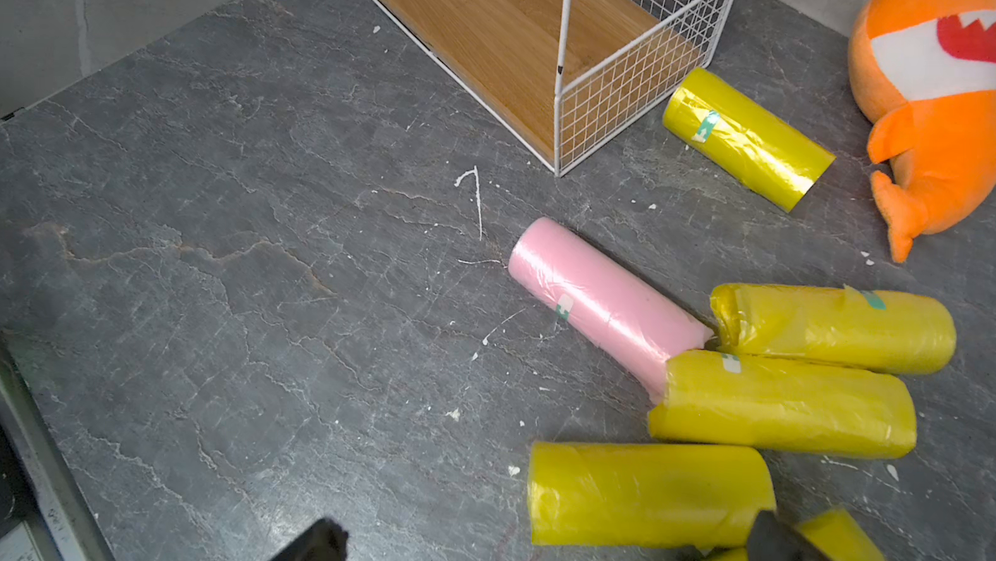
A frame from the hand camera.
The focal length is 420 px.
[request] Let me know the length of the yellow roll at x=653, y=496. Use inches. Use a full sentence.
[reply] The maximum extent of the yellow roll at x=653, y=496 is roughly 5.2 in.
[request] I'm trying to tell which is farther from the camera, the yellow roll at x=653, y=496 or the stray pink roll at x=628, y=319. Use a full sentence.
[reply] Between the yellow roll at x=653, y=496 and the stray pink roll at x=628, y=319, the object deeper in the scene is the stray pink roll.
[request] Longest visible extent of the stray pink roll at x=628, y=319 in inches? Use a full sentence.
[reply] Judging from the image, the stray pink roll at x=628, y=319 is about 4.8 in long.
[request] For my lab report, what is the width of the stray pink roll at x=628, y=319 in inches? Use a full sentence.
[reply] The stray pink roll at x=628, y=319 has a width of 1.9 in.
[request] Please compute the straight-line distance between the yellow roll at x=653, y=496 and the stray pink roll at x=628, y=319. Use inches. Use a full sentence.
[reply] Measured point to point, the yellow roll at x=653, y=496 and the stray pink roll at x=628, y=319 are 3.8 in apart.
